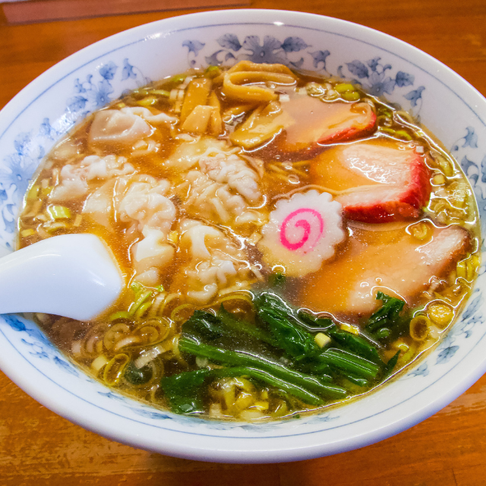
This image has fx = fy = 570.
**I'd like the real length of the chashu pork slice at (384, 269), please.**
The real-world length of the chashu pork slice at (384, 269) comes to approximately 6.8 cm.

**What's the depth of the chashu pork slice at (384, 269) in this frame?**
The chashu pork slice at (384, 269) is at a depth of 21.9 cm.

